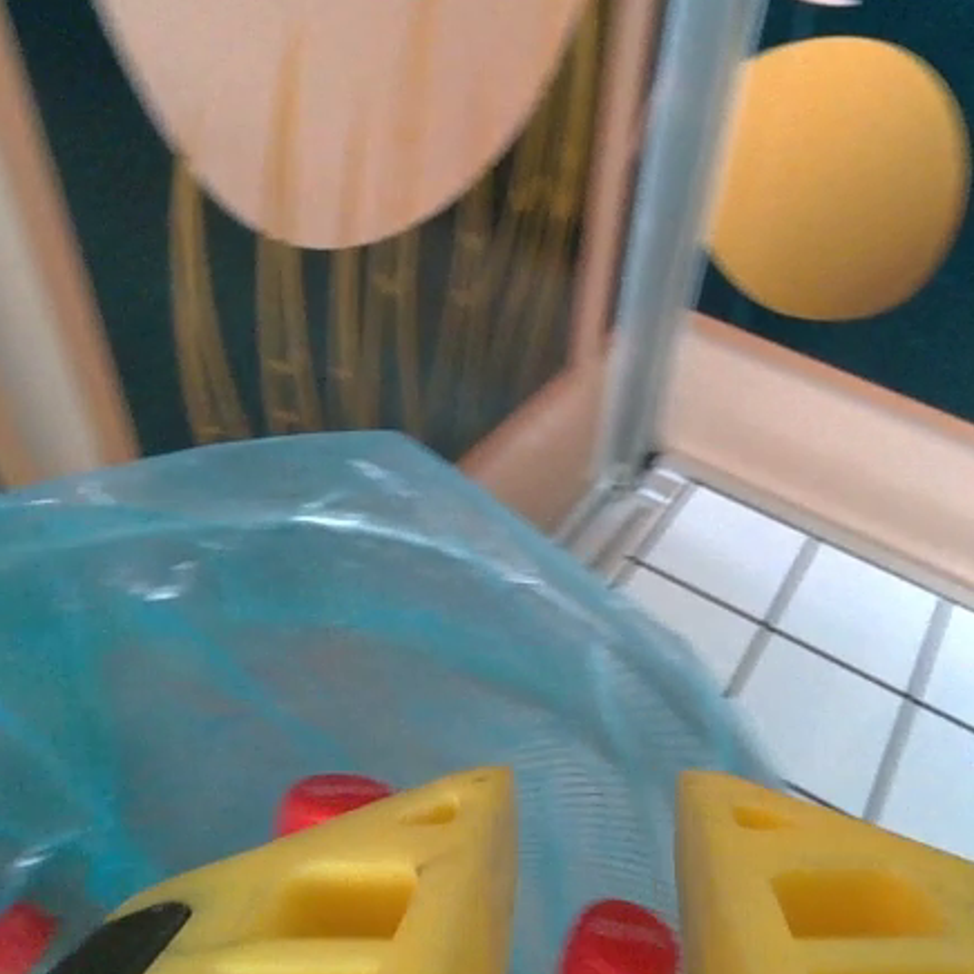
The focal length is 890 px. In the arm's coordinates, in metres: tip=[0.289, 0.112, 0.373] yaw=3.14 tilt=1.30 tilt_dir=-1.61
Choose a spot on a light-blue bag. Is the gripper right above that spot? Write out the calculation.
Light-blue bag: at (208, 622)
Spot straight below the gripper: below the picture
Error right in the picture ≈ -0.087 m
Error up in the picture ≈ 0.103 m
Picture right, in the arm's axes = (cos(yaw), sin(yaw)) = (cos(3.14), sin(3.14)) = (-1.000, 0.002)
Picture up, in the arm's axes = (-sin(yaw), cos(yaw)) = (-0.002, -1.000)
Move = error right × picture right + error up × picture up = -0.087 × (-1.000, 0.002) + 0.103 × (-0.002, -1.000) = (0.087, -0.103) m
Target = tip + move = (0.289, 0.112) + (0.087, -0.103) = (0.376, 0.009) m
Length of the move = √(0.087² + (-0.103)²) = 0.135 m
Lined up (within 0.02 m)? 0.135 ≥ 0.02, so no
